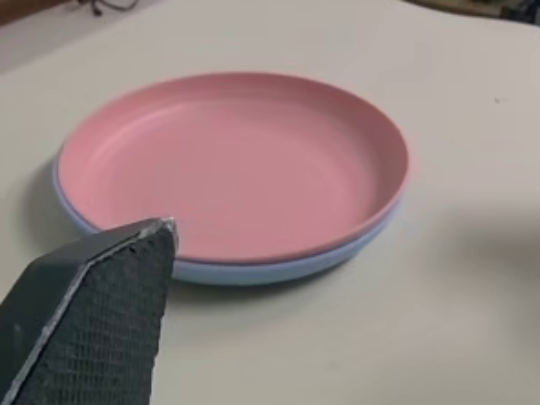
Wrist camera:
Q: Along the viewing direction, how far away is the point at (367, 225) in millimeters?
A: ~344 mm.
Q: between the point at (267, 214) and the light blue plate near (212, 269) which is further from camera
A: The point at (267, 214).
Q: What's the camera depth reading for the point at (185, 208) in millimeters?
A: ~389 mm.
